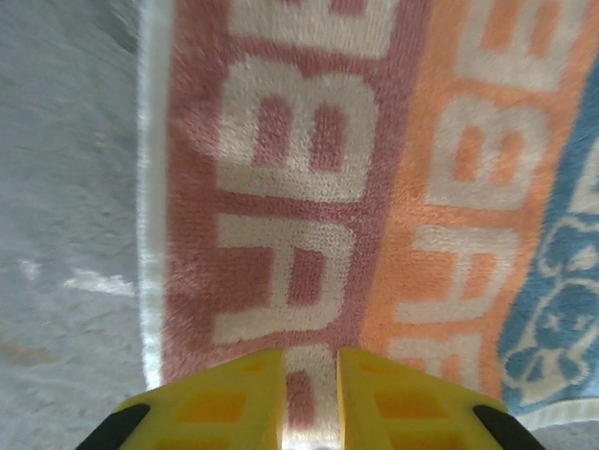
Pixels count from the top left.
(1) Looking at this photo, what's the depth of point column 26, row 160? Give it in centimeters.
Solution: Maybe 9 centimeters.
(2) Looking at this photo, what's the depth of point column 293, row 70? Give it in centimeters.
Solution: Maybe 10 centimeters.
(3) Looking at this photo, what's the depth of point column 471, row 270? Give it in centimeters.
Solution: Maybe 13 centimeters.
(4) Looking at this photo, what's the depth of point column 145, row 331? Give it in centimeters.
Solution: Maybe 11 centimeters.
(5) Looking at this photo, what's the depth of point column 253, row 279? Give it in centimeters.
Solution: Maybe 12 centimeters.
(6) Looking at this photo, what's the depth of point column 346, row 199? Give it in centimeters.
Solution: Maybe 11 centimeters.
